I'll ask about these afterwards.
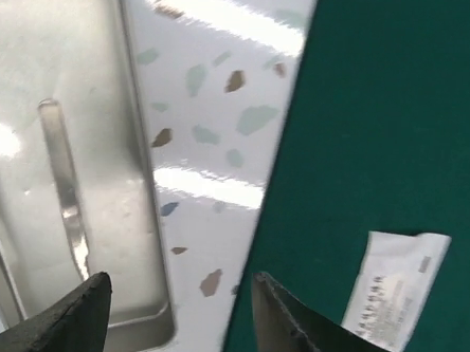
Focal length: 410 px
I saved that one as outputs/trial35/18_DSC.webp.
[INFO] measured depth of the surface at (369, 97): 9.7 in
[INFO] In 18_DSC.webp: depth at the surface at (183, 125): 8.7 in
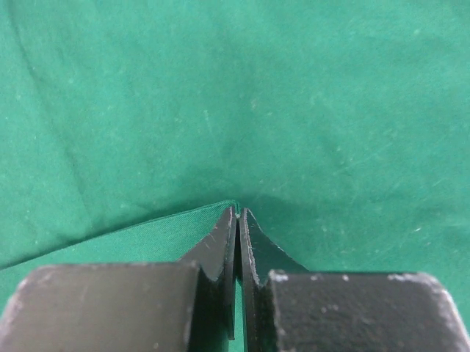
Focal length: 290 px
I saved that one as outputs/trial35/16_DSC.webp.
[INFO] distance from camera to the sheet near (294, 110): 6.2 in
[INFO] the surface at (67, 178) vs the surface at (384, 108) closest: the surface at (384, 108)
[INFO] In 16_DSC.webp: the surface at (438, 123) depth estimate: 6.0 in
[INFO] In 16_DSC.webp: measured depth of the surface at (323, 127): 6.3 in
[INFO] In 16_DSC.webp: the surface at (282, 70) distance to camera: 6.1 in
